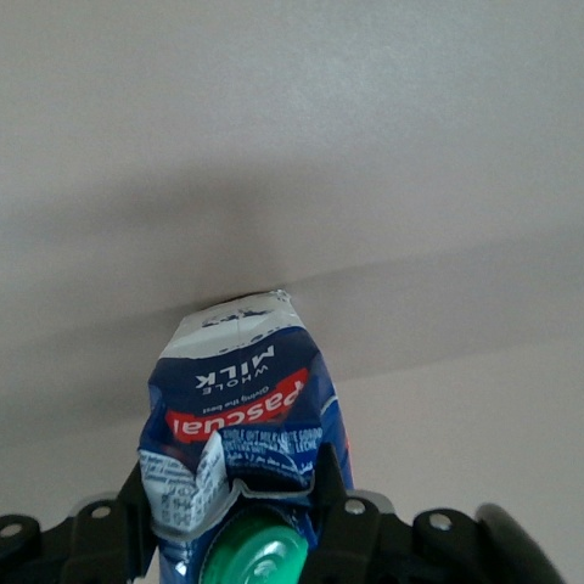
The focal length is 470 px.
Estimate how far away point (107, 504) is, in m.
0.117
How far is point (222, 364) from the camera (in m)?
0.212
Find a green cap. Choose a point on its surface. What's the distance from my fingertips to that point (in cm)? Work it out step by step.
Where the fingertips would meet: pixel (239, 465), depth ~ 16.4 cm
Green cap: pixel (258, 550), depth ~ 13.8 cm
Forward = object depth - fingertip depth = 13.8 - 16.4 = -2.6 cm
Right of the fingertips ~ 0.7 cm
Down from the fingertips ~ 1.6 cm
Distance = sqrt(forward**2 + right**2 + down**2) = sqrt((-2.6)**2 + 0.7**2 + 1.6**2) = 3.1 cm
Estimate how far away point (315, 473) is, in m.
0.138
